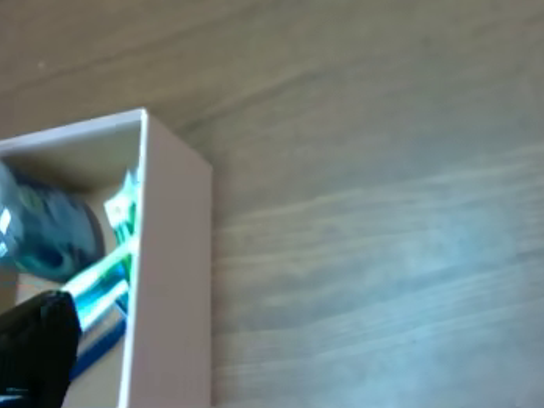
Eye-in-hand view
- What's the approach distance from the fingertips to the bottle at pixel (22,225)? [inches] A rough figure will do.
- 8 in ahead.
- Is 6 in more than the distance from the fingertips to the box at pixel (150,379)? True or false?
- false
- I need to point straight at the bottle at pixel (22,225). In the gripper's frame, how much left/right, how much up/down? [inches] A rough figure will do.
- You'd move 8 in left and 5 in down.
